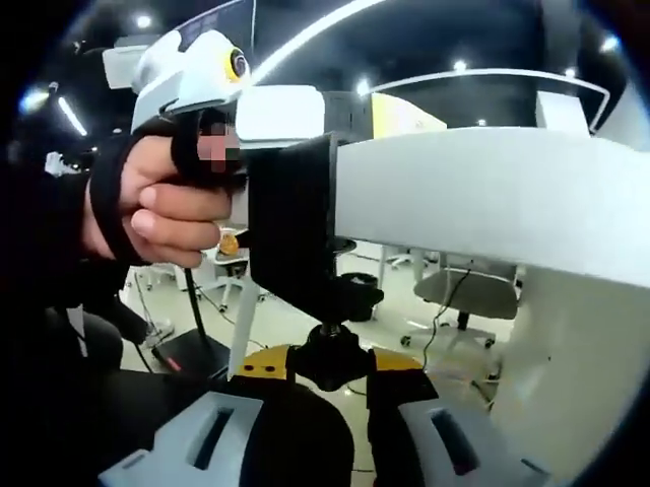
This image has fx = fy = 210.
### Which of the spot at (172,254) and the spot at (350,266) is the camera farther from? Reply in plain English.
the spot at (350,266)

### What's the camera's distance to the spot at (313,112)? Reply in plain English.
About 6.7 cm from the camera.

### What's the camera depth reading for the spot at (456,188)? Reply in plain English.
Depth: 3.3 cm.

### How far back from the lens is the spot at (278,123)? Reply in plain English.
About 6.5 cm from the camera.

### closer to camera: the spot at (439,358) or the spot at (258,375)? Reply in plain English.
Should be the spot at (258,375).

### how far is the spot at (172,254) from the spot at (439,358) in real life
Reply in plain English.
Best guess: 120.1 cm.

